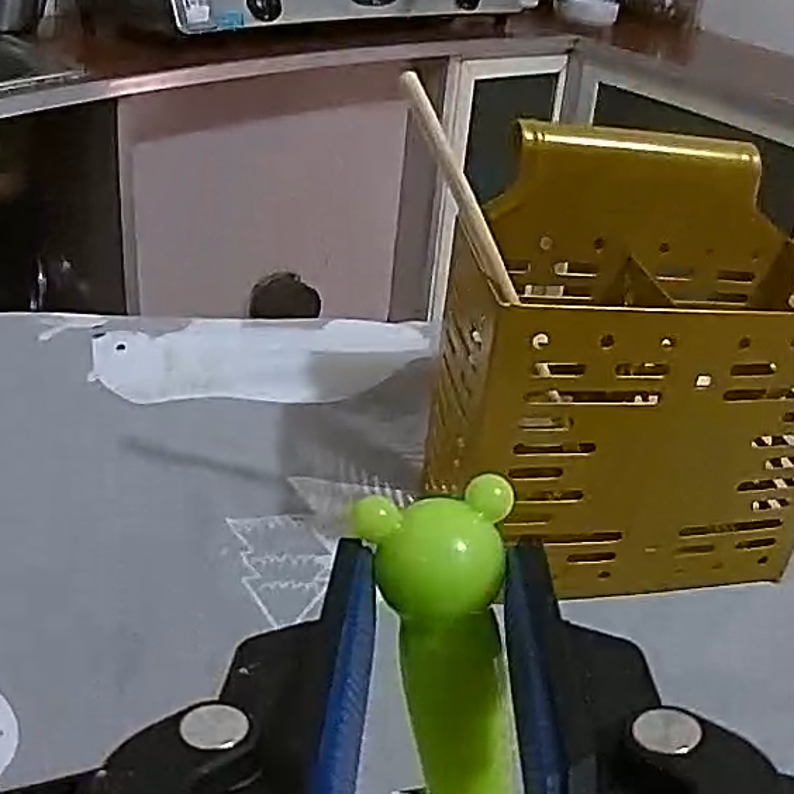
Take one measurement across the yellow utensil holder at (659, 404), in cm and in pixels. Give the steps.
Actual size ~ 18.3 cm
Opposite edges: (623, 592), (685, 136)
Size in pixels = sqrt((685 - 623)**2 + (592 - 136)**2) = 460 px
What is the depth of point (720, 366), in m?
0.287
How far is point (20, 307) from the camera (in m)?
1.339
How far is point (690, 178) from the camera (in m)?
0.333
